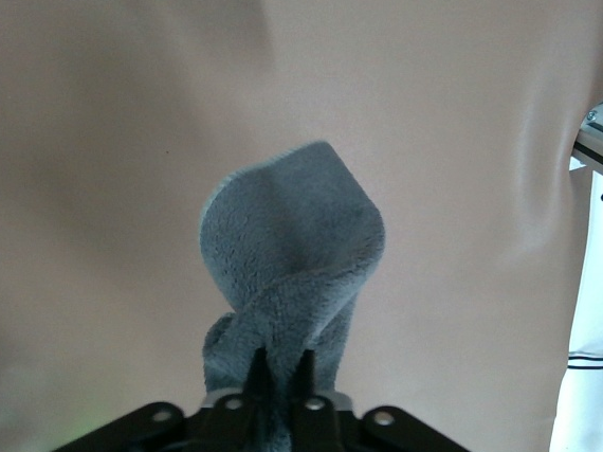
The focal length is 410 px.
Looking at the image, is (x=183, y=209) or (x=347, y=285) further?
(x=183, y=209)

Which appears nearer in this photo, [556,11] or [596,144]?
[556,11]

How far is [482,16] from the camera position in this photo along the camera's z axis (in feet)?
1.328

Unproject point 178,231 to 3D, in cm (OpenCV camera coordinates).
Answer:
(-14.7, 0.6, 49.3)

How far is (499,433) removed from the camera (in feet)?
2.849

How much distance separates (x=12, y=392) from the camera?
1.978 feet

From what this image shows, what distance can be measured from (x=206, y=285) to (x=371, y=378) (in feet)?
1.127

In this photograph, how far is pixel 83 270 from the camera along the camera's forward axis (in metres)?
0.506

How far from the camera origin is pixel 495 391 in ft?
2.535

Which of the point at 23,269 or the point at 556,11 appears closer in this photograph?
the point at 556,11

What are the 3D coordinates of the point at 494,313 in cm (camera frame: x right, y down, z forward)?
(31.1, 14.2, 64.8)

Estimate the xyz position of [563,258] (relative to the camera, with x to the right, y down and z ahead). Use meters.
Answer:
(0.394, 0.049, 0.603)

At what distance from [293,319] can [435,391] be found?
0.705m

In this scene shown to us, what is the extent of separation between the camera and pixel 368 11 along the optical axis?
1.279 ft

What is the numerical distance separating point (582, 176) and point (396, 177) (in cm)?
25.7

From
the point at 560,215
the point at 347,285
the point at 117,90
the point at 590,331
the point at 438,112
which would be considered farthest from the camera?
the point at 590,331

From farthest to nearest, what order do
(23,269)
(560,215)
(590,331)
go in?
(590,331) > (560,215) > (23,269)

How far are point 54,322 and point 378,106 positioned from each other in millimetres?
494

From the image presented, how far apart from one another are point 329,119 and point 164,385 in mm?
484

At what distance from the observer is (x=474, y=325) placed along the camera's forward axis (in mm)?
657

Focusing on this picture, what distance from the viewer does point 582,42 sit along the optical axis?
0.432 m

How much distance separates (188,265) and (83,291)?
139mm

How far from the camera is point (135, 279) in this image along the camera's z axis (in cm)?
52.4
